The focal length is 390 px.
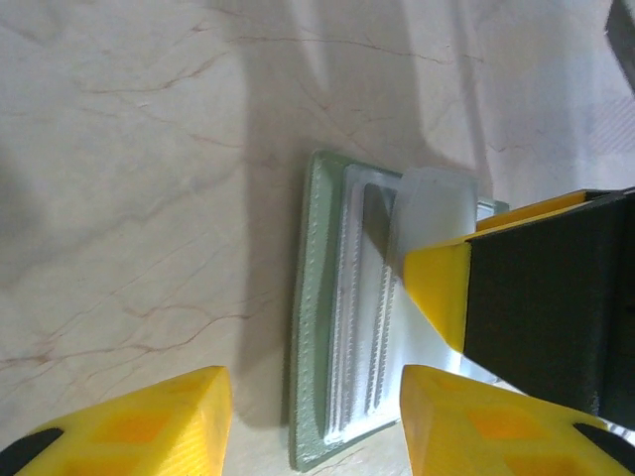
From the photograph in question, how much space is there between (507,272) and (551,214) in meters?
0.022

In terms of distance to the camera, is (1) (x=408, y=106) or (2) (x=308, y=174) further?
(1) (x=408, y=106)

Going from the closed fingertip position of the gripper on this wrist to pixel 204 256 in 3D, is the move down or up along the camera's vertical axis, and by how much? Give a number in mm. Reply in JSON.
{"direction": "up", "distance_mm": 30}

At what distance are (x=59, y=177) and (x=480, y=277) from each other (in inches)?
4.37

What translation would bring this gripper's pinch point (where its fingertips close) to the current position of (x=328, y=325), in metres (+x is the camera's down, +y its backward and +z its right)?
(-0.007, -0.036, 0.005)

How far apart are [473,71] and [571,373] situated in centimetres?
16.8

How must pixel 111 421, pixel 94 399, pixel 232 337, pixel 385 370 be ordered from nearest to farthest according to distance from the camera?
pixel 111 421 < pixel 94 399 < pixel 232 337 < pixel 385 370

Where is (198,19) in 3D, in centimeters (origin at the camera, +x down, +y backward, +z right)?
(-6.0, -10.5, -3.1)

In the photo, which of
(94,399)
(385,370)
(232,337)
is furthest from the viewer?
(385,370)

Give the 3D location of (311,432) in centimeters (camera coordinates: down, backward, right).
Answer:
(6.6, -13.3, 0.0)

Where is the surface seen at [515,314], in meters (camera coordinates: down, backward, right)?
(0.021, -0.108, 0.057)

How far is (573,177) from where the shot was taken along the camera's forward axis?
0.341 m

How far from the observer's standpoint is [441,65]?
18.8 centimetres

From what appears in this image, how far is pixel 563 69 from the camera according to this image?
12.28 inches

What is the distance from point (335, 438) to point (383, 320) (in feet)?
0.147

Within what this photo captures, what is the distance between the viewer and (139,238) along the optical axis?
0.096 metres

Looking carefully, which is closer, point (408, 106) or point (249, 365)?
point (249, 365)

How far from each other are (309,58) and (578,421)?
0.401 feet

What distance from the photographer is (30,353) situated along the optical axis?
8.2cm

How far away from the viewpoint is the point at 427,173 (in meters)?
0.156

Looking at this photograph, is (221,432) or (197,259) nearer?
(221,432)

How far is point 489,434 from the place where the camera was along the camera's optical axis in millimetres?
71

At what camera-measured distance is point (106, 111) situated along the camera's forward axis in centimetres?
9.0

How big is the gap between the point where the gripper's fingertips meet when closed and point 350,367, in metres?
0.044

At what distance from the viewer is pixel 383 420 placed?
0.498 feet

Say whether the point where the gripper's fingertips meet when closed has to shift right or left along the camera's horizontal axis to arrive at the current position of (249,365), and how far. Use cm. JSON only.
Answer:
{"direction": "left", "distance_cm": 2.0}

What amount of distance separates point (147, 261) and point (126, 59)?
0.049 m
